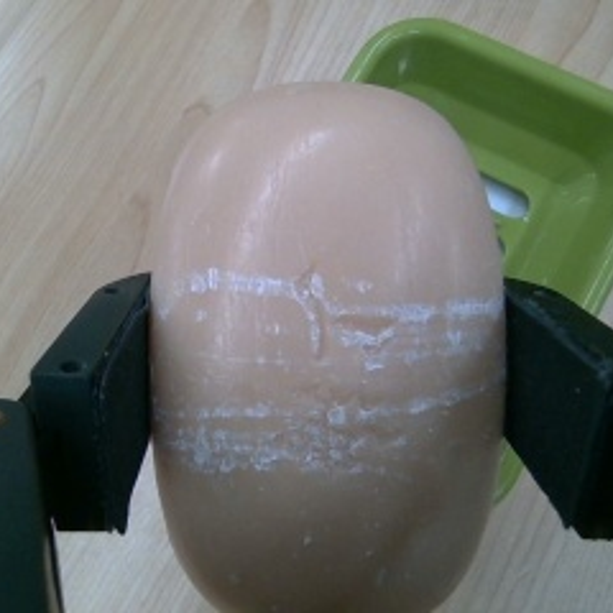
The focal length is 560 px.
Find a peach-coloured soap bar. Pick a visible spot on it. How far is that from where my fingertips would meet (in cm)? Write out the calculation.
Where the fingertips would meet: pixel (313, 343), depth: about 11.4 cm
Peach-coloured soap bar: pixel (328, 351), depth: about 7.1 cm
Forward = object depth - fingertip depth = 7.1 - 11.4 = -4.3 cm
Right of the fingertips: about -0.2 cm
Down from the fingertips: about -0.2 cm
Total distance = sqrt(forward^2 + right^2 + down^2) = sqrt((-4.3)^2 + (-0.2)^2 + (-0.2)^2) = 4.3 cm
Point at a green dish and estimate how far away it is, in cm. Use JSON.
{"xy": [565, 141], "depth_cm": 16.8}
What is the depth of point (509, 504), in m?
0.17
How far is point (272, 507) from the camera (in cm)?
7.2
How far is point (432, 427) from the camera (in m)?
0.07
